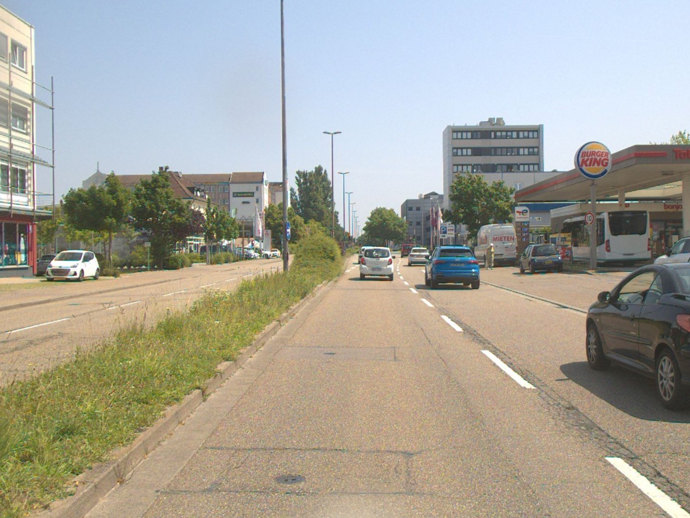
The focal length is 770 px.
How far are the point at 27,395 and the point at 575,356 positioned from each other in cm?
748

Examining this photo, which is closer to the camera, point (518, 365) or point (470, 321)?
point (518, 365)

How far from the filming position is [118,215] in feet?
145

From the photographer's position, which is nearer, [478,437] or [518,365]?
[478,437]

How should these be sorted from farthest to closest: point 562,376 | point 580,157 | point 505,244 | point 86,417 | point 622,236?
point 505,244 → point 622,236 → point 580,157 → point 562,376 → point 86,417

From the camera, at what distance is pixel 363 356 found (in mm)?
11078

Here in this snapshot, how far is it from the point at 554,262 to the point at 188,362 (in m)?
32.1

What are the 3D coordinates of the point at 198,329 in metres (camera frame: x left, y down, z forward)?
(2.27, 1.05, 12.05)

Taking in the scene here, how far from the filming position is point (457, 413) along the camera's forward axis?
23.7 feet

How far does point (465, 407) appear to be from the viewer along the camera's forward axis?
7.57m

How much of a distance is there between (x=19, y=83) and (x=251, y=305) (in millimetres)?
35474

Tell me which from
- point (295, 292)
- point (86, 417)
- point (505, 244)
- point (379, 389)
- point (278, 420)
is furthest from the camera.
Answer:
point (505, 244)

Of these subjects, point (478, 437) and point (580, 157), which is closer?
point (478, 437)

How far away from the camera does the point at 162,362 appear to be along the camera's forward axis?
27.9 ft

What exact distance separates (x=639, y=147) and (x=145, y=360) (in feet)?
110

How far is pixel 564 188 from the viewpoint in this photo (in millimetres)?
52919

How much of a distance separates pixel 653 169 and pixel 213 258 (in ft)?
149

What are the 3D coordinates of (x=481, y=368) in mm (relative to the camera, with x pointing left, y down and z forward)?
(-1798, 1370, 10028)

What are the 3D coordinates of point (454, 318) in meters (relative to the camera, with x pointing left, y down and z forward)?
(-2.47, 1.28, 17.20)

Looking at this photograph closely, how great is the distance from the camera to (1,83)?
139 ft

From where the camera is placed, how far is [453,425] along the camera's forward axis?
7.01 m

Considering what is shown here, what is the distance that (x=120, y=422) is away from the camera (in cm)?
608

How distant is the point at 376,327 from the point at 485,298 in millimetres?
9597
